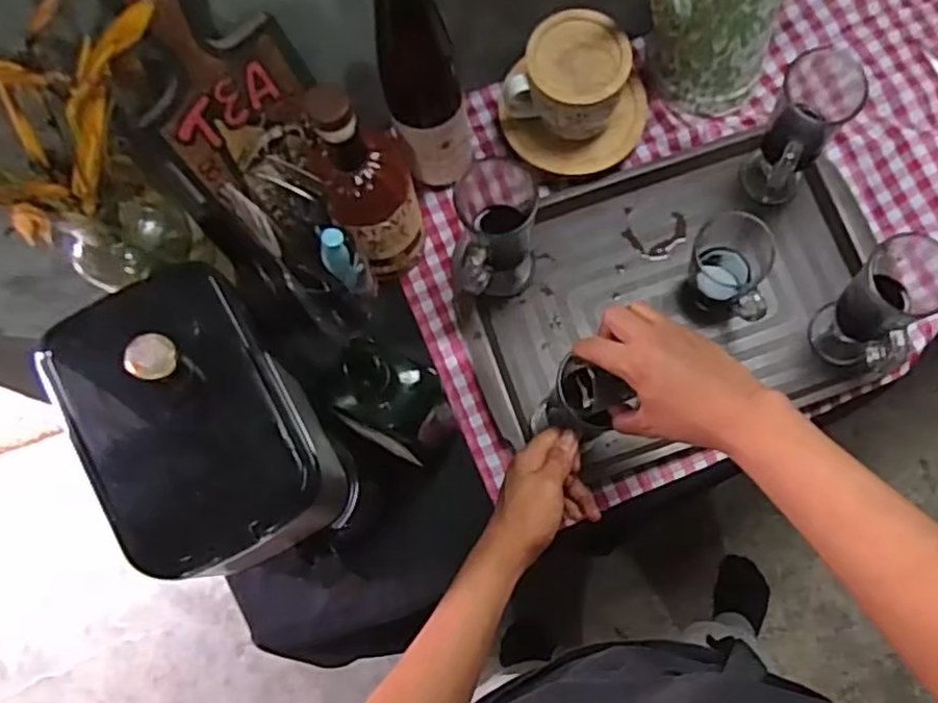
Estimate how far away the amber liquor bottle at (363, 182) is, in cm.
61.9
